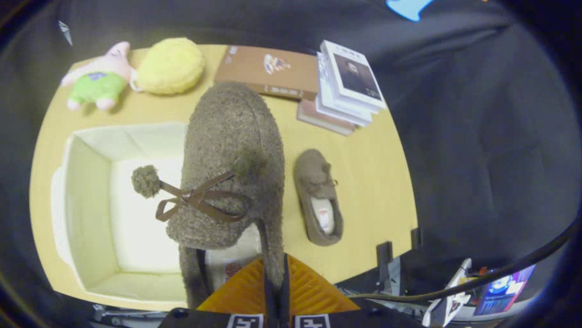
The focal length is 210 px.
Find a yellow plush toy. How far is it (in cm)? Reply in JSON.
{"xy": [169, 72], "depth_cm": 34.8}
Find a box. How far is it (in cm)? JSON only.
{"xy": [275, 71], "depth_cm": 46.8}
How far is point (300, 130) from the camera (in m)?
0.52
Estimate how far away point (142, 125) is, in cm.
24.0
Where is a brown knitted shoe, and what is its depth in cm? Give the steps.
Location: (315, 184)
Edges: (300, 201), (335, 193)
Size in pixels = √((335 − 300)² + (201 − 193)²) = 36 px
Real size ≈ 7.2 cm
Depth = focal length × real size ÷ size in pixels = 210 × 7.2 ÷ 36 = 42.0 cm
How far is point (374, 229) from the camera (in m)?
0.51
